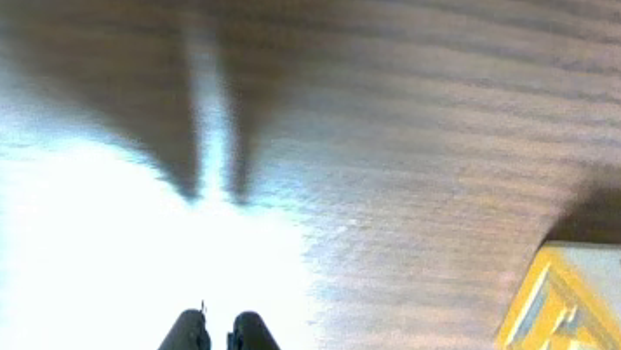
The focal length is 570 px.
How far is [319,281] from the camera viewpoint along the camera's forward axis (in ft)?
0.403

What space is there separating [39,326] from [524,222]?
0.341 feet

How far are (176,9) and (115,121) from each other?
22 millimetres

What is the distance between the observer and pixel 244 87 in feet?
0.315

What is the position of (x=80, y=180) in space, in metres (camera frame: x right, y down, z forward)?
(-0.042, 0.001, 0.098)

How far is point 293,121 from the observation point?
0.102 metres

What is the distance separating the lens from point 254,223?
0.112m

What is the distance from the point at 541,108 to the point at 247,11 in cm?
5.9

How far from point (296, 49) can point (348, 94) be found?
13 mm

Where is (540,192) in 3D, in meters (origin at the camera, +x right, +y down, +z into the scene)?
(0.045, 0.003, 0.123)

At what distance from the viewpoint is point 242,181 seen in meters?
0.106

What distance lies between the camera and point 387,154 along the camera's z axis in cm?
11.0

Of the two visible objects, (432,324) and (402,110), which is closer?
(402,110)

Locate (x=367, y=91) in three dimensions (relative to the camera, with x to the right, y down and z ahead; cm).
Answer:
(1.0, -1.5, 10.2)

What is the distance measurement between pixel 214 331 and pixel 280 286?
0.018 metres

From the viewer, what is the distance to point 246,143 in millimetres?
102

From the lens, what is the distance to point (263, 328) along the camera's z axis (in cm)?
8.6

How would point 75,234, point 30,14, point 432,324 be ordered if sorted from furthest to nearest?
point 432,324, point 75,234, point 30,14

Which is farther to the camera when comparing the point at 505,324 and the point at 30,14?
the point at 505,324

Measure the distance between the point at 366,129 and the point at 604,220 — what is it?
5.9cm

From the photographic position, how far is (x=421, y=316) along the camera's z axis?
135 millimetres

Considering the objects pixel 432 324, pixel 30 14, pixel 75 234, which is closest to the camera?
pixel 30 14
